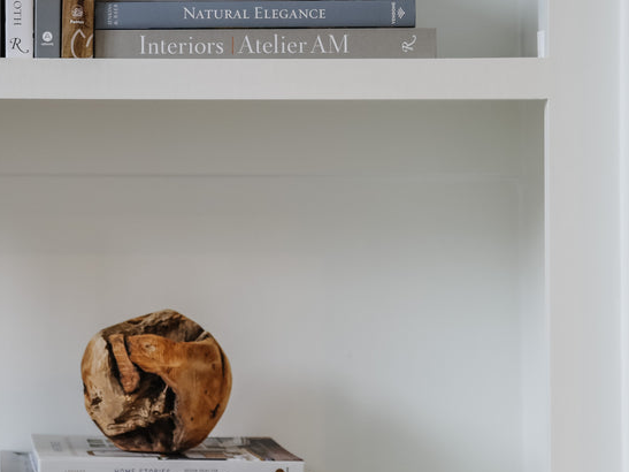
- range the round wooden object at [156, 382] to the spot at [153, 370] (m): 0.02
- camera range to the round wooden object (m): 1.85
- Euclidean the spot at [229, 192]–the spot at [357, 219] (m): 0.14
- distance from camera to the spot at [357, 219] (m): 2.06
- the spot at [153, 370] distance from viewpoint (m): 1.84
